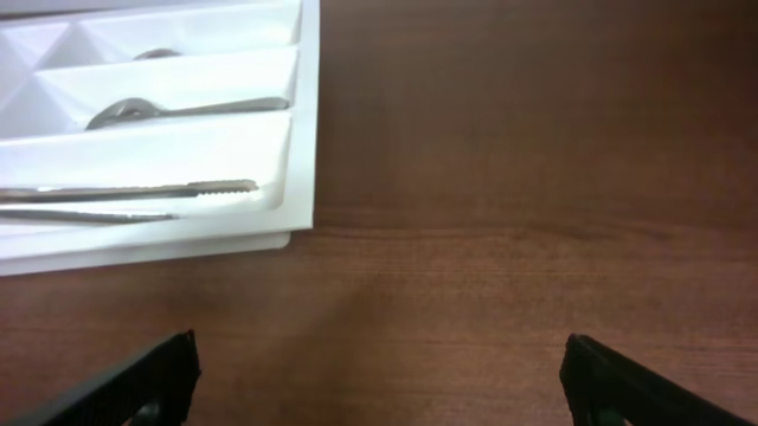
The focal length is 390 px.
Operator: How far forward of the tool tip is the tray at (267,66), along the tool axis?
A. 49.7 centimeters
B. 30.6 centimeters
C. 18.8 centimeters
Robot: B
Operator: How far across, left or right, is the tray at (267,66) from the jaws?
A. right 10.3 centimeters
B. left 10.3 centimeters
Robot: B
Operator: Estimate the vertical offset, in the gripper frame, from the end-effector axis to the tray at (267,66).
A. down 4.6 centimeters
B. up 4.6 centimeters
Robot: B
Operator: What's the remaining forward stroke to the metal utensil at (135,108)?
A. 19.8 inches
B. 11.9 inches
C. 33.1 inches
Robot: B
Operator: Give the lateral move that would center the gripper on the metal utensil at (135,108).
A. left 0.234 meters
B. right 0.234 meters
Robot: A
